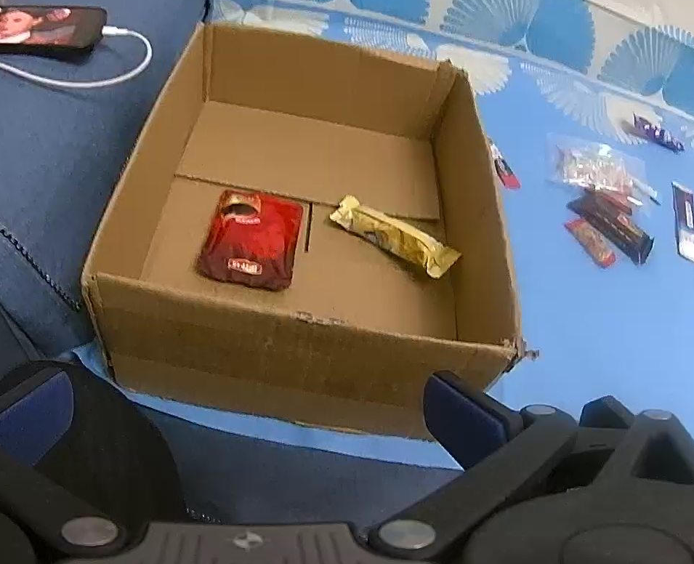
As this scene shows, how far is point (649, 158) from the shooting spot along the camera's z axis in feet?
2.460

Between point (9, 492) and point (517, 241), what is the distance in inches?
23.00

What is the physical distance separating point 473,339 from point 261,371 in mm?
167

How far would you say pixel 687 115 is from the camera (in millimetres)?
867

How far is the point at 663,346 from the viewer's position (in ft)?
1.761

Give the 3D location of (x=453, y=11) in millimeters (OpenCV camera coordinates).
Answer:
(186, -426, 784)

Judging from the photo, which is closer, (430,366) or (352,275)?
(430,366)

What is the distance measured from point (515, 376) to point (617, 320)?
6.44 inches

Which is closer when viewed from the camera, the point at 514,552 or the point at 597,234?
the point at 514,552

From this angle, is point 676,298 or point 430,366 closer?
point 430,366

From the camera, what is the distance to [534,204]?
0.630 meters

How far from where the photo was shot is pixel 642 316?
55.6 cm

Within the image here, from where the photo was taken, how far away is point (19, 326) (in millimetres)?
330

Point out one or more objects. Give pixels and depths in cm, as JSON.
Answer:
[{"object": "gold bar", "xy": [394, 238], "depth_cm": 48.6}, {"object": "red pouch", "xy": [251, 241], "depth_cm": 46.6}, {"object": "cardboard box", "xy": [303, 368], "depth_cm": 35.7}]

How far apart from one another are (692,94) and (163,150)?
95.8cm

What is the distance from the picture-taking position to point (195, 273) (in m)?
0.443

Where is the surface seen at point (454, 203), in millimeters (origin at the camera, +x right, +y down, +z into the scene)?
(106, -74, 518)

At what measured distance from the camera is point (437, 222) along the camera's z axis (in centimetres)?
53.8
